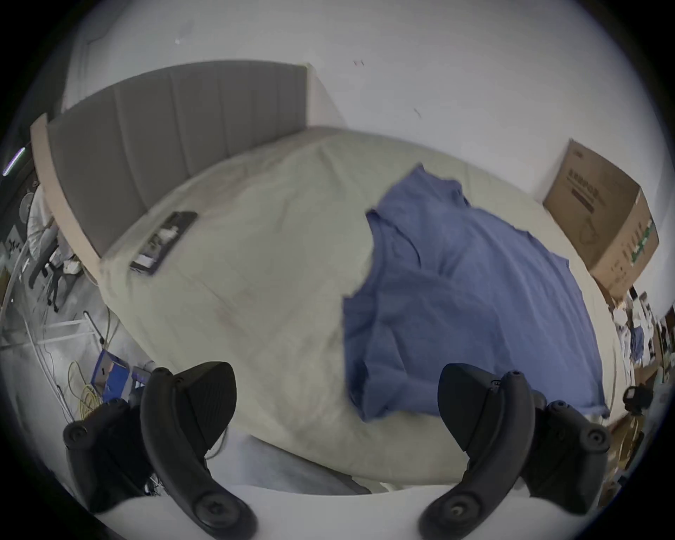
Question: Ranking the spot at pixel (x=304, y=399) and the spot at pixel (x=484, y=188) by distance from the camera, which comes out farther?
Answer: the spot at pixel (x=484, y=188)

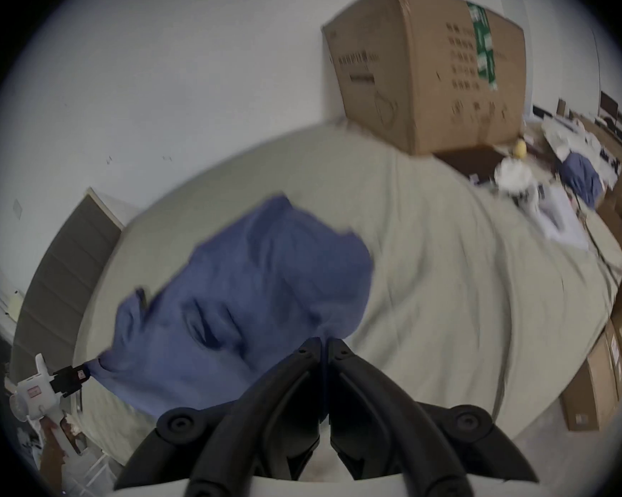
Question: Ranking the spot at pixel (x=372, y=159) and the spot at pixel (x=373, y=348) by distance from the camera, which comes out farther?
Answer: the spot at pixel (x=372, y=159)

